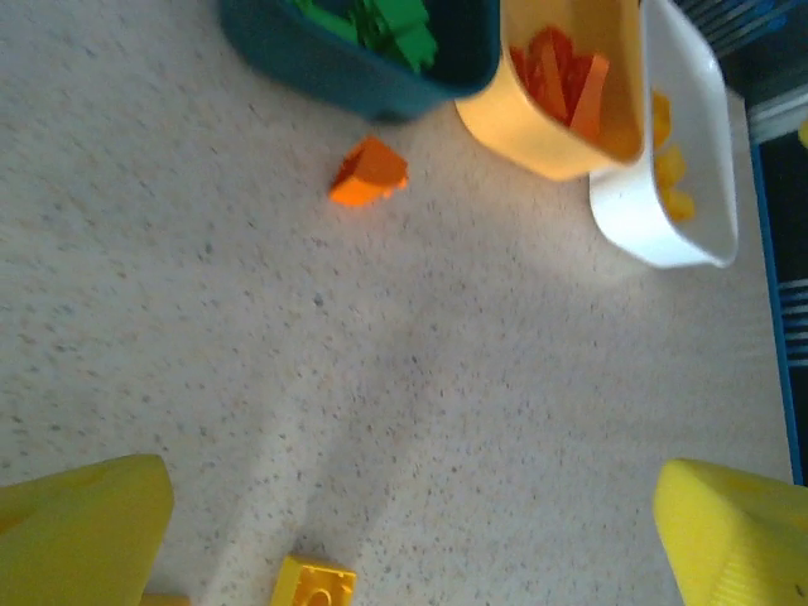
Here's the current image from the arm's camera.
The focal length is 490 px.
How far should the hand move laterally to line up with the teal bin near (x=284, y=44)?
A: right 2.5 inches B: left 2.5 inches
B
How far must the jaws travel forward to reach the level of the teal bin?
A: 11.5 inches B: 8.1 inches
B
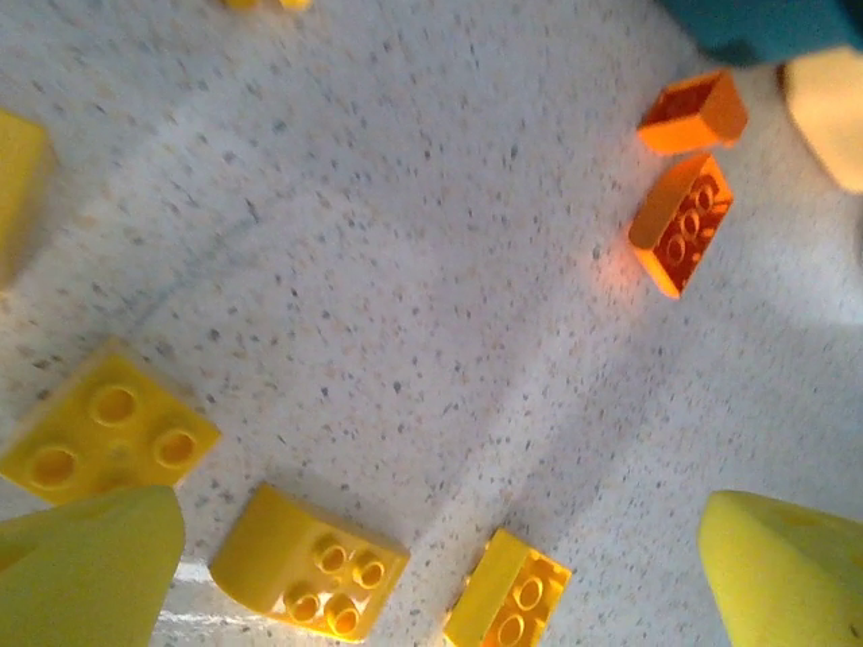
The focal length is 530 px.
How far should the hand move laterally to line up with the teal bin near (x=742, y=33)?
A: left 5.4 inches B: right 5.4 inches
B
How far must the jaws travel forward to reach the level of the teal bin?
A: 8.2 inches B: 4.2 inches
A
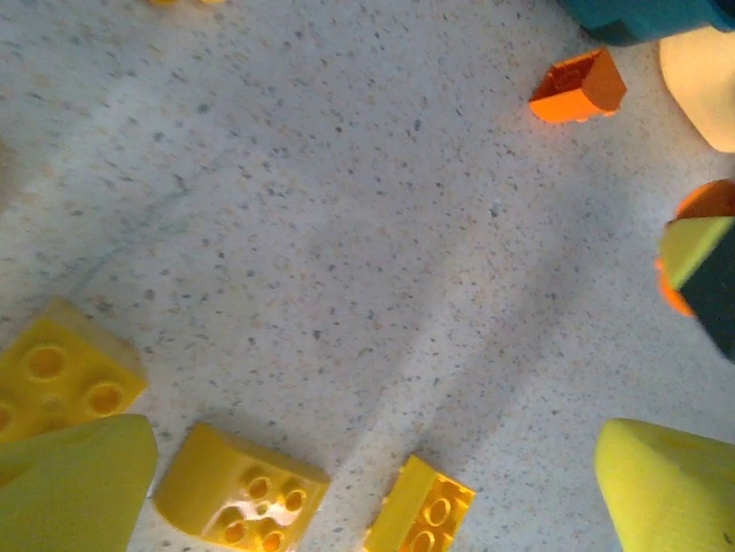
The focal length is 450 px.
How far should the hand move laterally to line up with the teal bin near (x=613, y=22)?
A: right 5.0 inches B: left 5.0 inches
A
How far must the jaws travel forward to reach the level of the teal bin?
A: 14.0 inches B: 8.2 inches
B
